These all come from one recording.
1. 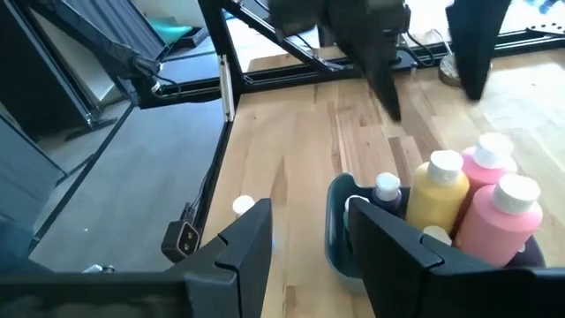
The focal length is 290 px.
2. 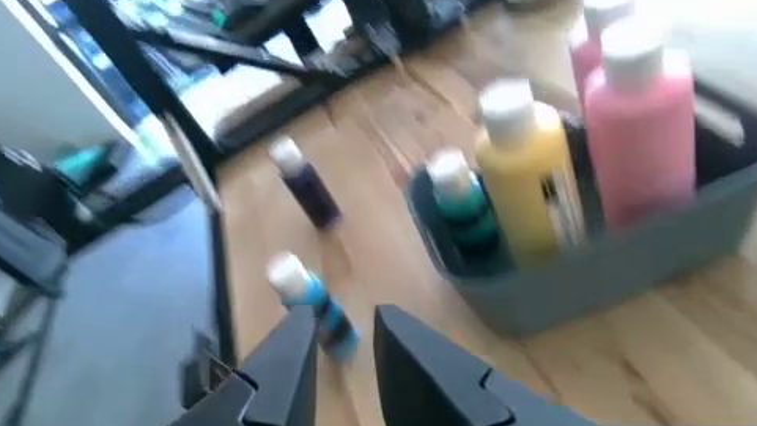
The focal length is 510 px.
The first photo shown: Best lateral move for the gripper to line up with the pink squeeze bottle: right.
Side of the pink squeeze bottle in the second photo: right.
